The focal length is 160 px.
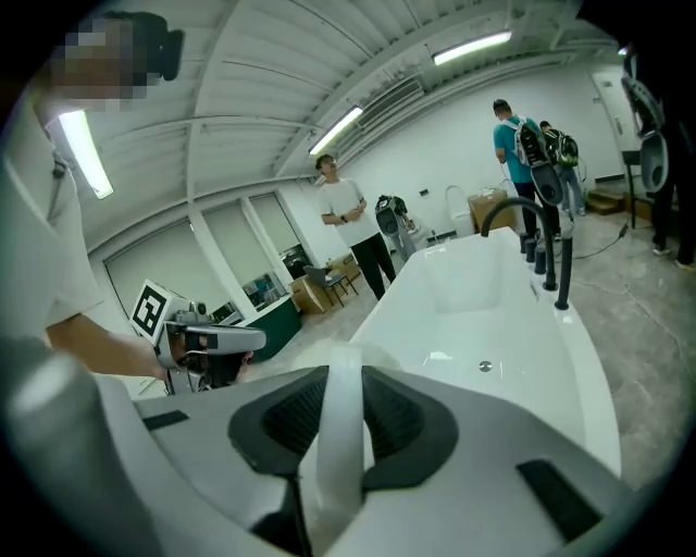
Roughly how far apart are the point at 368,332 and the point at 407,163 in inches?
140.45

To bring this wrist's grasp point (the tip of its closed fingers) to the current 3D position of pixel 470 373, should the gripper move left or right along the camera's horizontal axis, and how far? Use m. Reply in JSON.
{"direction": "right", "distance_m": 0.612}

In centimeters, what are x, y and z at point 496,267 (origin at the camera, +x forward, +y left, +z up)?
(86.0, -97.3, 13.5)

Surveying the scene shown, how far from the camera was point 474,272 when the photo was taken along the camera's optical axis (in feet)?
3.172

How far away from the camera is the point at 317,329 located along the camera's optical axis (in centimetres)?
225.8

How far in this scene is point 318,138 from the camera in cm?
235.1

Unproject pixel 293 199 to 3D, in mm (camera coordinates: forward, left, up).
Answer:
(3248, 1187, 1921)

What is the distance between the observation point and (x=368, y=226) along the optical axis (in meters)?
1.644

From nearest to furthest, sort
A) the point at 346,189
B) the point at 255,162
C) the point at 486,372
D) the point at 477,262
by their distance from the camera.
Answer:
the point at 486,372, the point at 477,262, the point at 346,189, the point at 255,162

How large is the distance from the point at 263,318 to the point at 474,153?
171.85 inches

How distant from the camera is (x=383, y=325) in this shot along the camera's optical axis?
780 mm

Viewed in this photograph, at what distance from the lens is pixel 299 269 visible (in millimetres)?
3460

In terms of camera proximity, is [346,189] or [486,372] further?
[346,189]

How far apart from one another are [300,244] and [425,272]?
2949 mm

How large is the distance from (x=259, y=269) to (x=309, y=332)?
153.5cm

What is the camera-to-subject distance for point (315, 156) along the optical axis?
293.2 cm

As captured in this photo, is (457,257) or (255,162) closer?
(457,257)

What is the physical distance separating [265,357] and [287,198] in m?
3.071

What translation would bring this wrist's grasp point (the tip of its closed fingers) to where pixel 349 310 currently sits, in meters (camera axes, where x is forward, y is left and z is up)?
(2.196, -0.036, -0.270)

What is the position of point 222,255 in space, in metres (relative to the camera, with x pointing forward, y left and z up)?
(2.221, 1.980, 0.517)

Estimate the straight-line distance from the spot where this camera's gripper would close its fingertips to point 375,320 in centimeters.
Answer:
66.2

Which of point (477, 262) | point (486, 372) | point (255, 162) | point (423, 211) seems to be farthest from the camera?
point (423, 211)

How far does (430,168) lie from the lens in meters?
2.583

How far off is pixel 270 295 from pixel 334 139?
3.363 m

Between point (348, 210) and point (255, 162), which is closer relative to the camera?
point (348, 210)

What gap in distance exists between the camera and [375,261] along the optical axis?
1738 millimetres

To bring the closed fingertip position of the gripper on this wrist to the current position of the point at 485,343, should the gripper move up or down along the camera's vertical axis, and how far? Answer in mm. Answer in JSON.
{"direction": "down", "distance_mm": 255}
